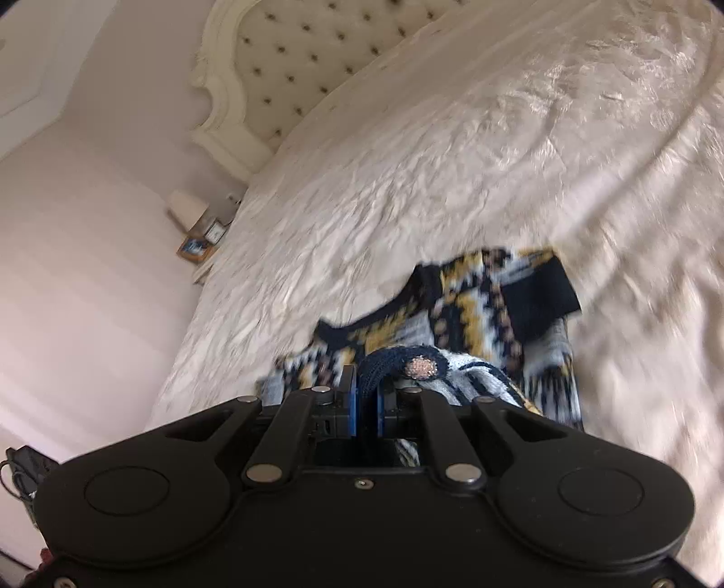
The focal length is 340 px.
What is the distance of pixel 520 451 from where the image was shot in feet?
0.197

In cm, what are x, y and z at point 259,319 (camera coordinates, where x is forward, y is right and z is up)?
(65.2, -21.7, -4.2)

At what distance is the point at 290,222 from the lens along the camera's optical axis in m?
0.888

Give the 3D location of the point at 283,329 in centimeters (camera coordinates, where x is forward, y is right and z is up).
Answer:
(55.9, -14.3, -5.4)

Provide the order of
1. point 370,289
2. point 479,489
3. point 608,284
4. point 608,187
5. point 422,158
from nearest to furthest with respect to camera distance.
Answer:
1. point 479,489
2. point 608,284
3. point 608,187
4. point 370,289
5. point 422,158

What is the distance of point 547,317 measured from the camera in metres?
0.251

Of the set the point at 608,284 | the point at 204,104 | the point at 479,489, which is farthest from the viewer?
the point at 204,104

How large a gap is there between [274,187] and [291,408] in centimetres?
129.3

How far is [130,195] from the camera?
1.601 metres

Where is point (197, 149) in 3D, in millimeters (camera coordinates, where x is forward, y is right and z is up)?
(1575, -947, 824)

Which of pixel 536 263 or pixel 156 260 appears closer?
pixel 536 263

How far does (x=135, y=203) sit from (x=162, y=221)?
0.221 meters

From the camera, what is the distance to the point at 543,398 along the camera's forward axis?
8.82 inches

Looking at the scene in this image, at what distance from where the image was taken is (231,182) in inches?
68.68

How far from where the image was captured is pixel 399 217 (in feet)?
1.685

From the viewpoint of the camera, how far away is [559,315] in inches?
9.50

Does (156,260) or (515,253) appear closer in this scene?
(515,253)

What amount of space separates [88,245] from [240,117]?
1.037 meters

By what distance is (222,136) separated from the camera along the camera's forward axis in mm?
1479

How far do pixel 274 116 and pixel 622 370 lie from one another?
5.486 ft

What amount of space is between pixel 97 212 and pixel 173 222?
518 mm

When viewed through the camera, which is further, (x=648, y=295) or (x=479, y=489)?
(x=648, y=295)

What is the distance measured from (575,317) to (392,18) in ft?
4.853
